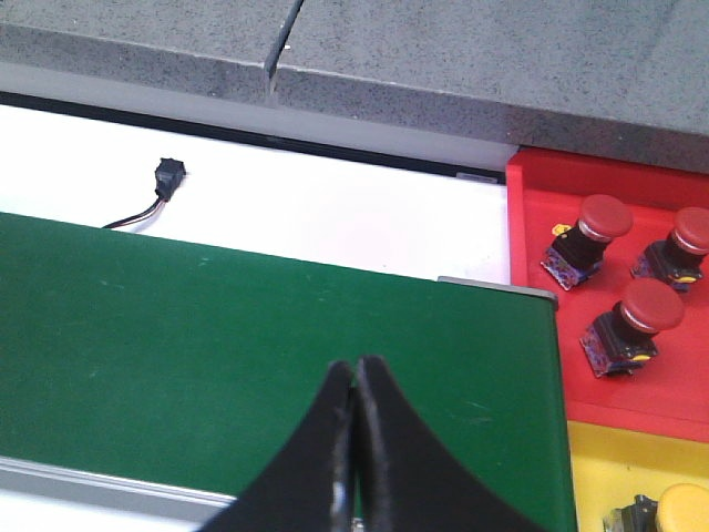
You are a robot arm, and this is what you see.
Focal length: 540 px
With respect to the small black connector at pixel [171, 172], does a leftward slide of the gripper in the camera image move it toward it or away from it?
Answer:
toward it
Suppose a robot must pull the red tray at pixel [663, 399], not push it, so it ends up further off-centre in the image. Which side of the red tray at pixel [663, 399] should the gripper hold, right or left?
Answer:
right
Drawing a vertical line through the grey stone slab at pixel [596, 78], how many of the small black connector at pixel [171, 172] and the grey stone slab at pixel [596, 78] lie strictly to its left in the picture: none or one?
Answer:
one
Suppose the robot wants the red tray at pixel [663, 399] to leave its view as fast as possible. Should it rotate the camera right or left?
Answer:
left
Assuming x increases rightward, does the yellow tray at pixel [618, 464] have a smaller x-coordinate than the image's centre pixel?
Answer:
no
